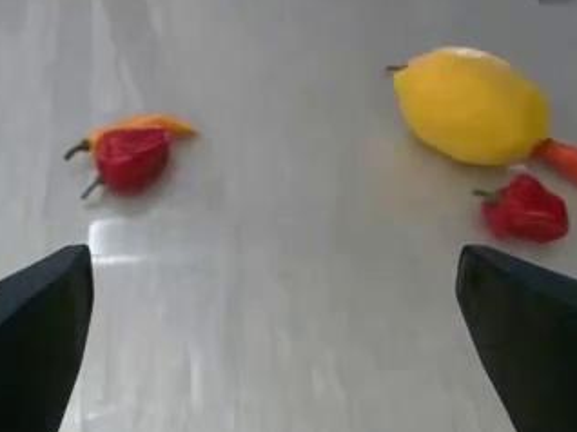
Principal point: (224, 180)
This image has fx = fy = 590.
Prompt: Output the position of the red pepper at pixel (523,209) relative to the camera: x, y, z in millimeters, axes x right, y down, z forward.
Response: (126, 13, 246)

